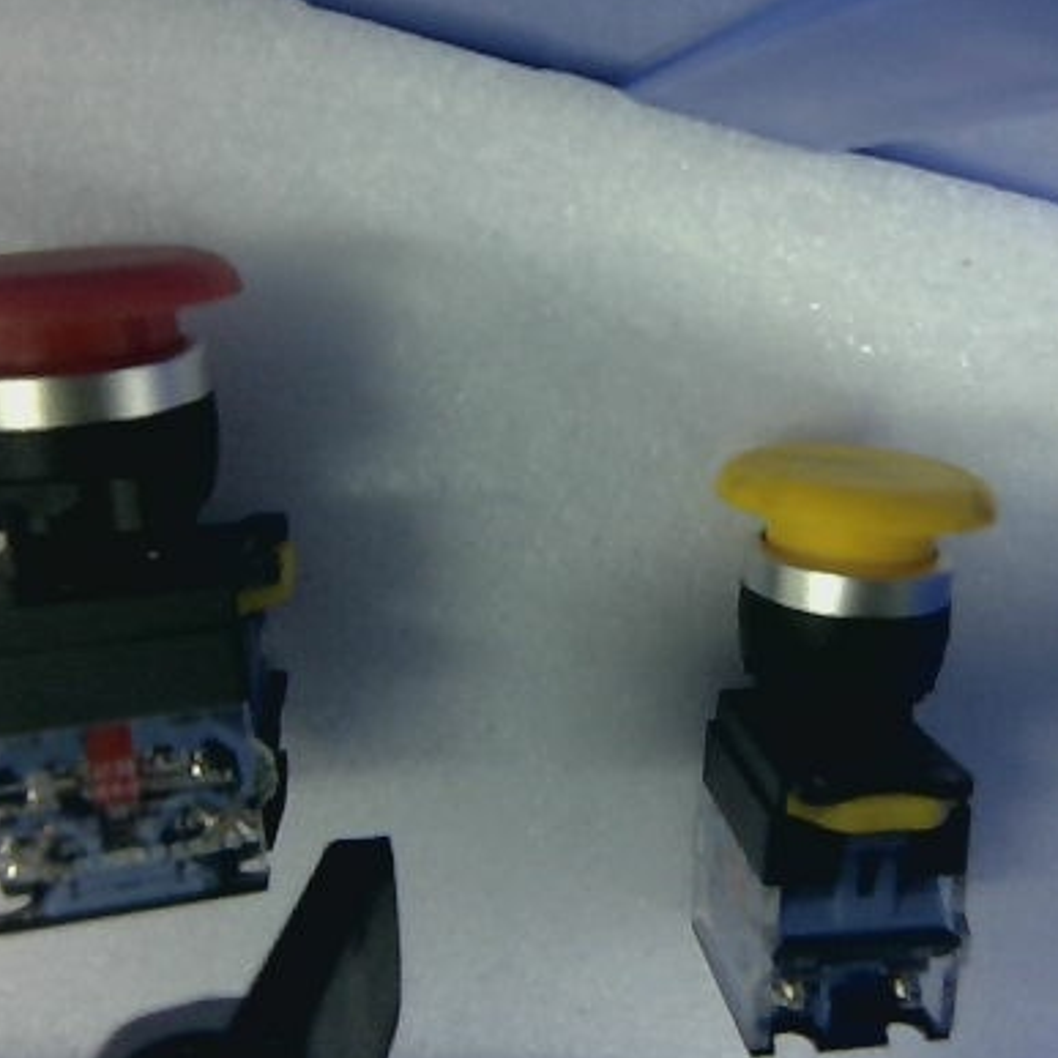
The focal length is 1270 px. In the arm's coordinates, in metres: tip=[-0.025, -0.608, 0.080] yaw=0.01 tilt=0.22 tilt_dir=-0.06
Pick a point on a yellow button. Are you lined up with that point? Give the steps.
Yellow button: at (865, 512)
Where the gripper would land: (744, 839)
Gap right in the image ≈ 0.016 m
Gap up in the image ≈ 0.044 m
Image right, in the arm's axes = (cos(yaw), sin(yaw)) = (cos(0.01), sin(0.01)) = (1.000, 0.010)
Image up, in the arm's axes = (-sin(yaw), cos(yaw)) = (-0.010, 1.000)
Move = gap right × image right + gap up × image up = 0.016 × (1.000, 0.010) + 0.044 × (-0.010, 1.000) = (0.016, 0.044) m
Target = tip + move = (-0.025, -0.608) + (0.016, 0.044) = (-0.009, -0.564) m
Length of the move = √(0.016² + 0.044²) = 0.047 m
Lined up (within 0.02 m)? 0.047 ≥ 0.02, so no
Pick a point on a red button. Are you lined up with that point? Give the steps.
Red button: at (88, 307)
Where the gripper would land: (744, 839)
Gap right in the image ≈ -0.075 m
Gap up in the image ≈ 0.073 m
Image right, in the arm's axes = (cos(yaw), sin(yaw)) = (cos(0.01), sin(0.01)) = (1.000, 0.010)
Image up, in the arm's axes = (-sin(yaw), cos(yaw)) = (-0.010, 1.000)
Move = gap right × image right + gap up × image up = -0.075 × (1.000, 0.010) + 0.073 × (-0.010, 1.000) = (-0.076, 0.072) m
Target = tip + move = (-0.025, -0.608) + (-0.076, 0.072) = (-0.101, -0.536) m
Length of the move = √((-0.076)² + 0.072²) = 0.105 m
Lined up (within 0.02 m)? 0.105 ≥ 0.02, so no
